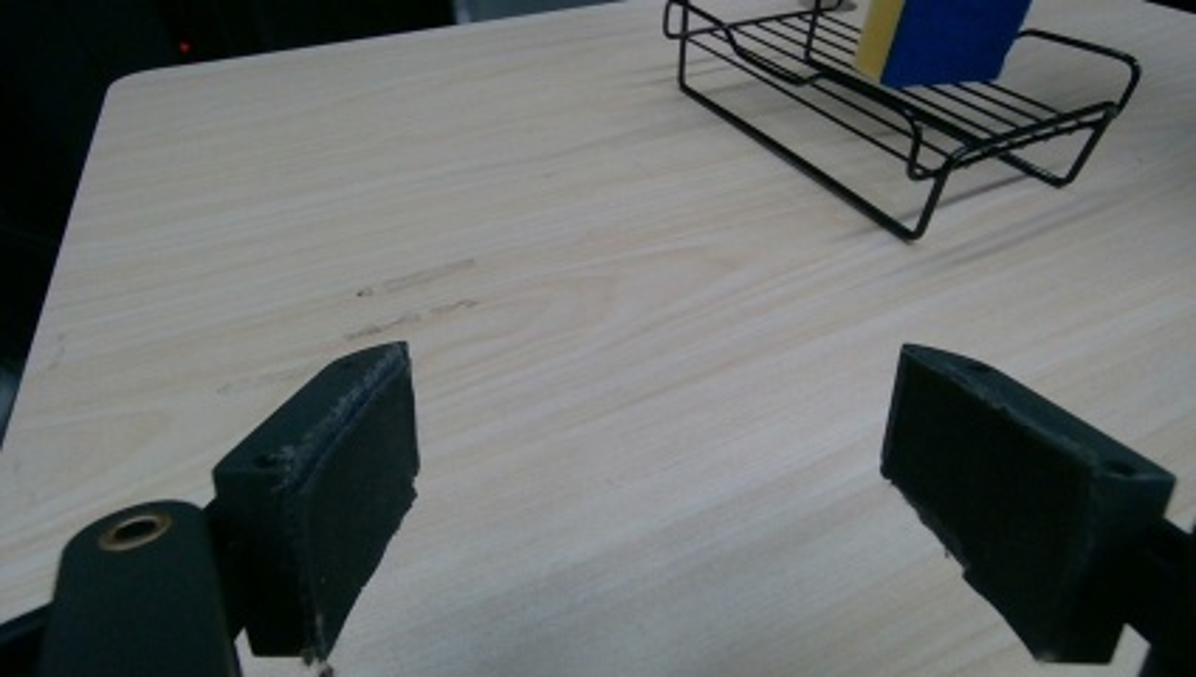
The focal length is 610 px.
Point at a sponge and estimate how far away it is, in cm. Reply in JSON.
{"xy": [932, 40], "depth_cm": 30.0}
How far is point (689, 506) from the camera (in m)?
0.18
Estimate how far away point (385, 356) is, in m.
0.09
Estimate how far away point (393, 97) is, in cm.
39.0
